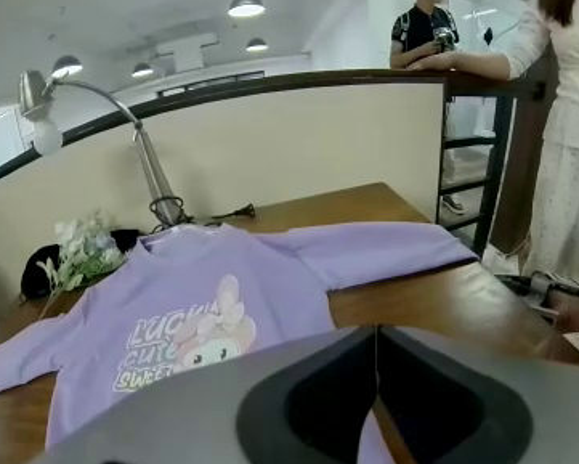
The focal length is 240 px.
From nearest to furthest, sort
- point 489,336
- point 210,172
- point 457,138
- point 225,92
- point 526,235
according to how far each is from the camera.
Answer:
point 489,336 < point 225,92 < point 210,172 < point 457,138 < point 526,235

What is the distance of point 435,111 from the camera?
501 millimetres

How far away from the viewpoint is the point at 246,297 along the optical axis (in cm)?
33.1

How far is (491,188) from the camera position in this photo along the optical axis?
0.743 meters

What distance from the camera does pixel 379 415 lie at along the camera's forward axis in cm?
18.2

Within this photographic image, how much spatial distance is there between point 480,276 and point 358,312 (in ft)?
0.580

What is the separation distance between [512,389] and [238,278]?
35.3 cm

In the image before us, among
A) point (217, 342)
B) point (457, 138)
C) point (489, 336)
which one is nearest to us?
point (489, 336)

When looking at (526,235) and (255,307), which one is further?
(526,235)

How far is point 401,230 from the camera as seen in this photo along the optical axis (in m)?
0.359

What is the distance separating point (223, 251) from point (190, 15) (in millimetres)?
5516

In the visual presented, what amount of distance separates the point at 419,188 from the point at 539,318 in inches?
19.61

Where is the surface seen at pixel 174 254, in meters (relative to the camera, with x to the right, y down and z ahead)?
(-0.192, 0.038, 0.414)

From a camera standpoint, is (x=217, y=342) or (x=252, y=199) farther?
(x=252, y=199)

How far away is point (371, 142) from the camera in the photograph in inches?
21.15

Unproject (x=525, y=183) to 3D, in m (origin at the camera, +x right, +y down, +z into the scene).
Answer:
(1.032, -0.203, 0.726)

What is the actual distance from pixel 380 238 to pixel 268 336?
0.701 ft

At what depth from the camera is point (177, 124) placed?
494mm

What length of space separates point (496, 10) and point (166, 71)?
679.5cm

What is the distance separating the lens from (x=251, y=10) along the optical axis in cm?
283.0

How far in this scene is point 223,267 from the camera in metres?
0.393

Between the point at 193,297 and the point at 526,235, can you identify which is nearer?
the point at 193,297

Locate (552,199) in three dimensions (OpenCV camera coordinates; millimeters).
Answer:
(698, -74, 398)
